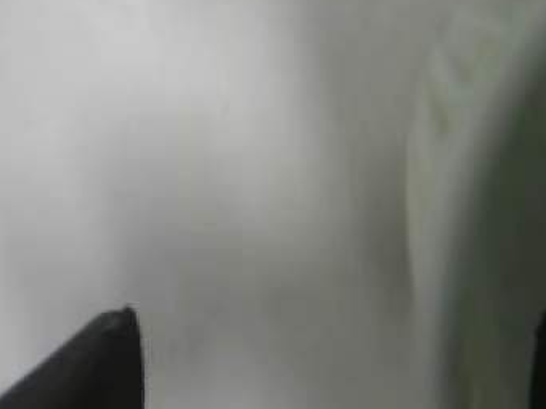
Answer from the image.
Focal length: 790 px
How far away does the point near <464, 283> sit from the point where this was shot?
16.8 centimetres
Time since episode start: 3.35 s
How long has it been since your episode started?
3.35 s
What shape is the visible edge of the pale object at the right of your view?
curved, like an arc
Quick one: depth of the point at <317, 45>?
15.8 centimetres
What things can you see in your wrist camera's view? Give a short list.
a blurry pale surface, a greenish-white curved object, dark gripper tips
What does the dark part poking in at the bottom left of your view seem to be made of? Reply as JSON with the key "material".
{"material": "plastic or rubber"}
